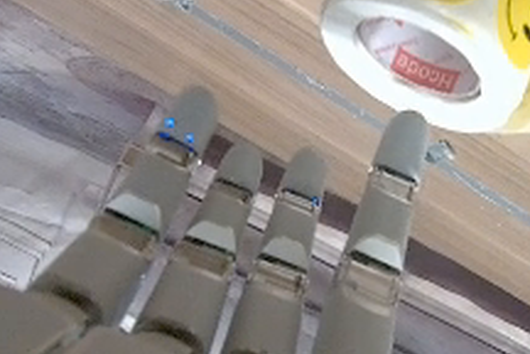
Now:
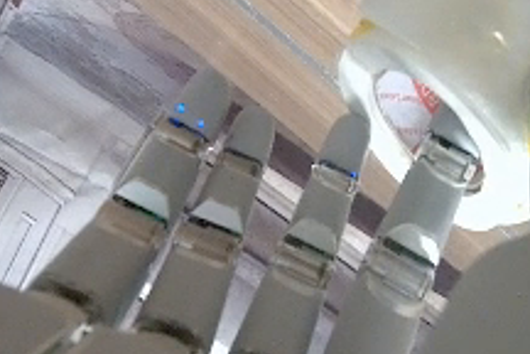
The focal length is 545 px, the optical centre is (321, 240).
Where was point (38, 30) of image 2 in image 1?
out of view
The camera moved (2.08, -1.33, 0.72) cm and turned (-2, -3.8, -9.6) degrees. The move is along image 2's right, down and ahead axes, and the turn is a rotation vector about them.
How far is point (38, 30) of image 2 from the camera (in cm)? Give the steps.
Match in image 1: out of view, so can't triangulate
Depth by eye ≈ 54.7 cm
